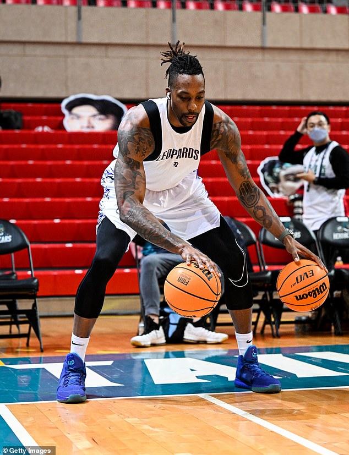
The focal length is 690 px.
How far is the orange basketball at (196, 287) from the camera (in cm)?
328.5
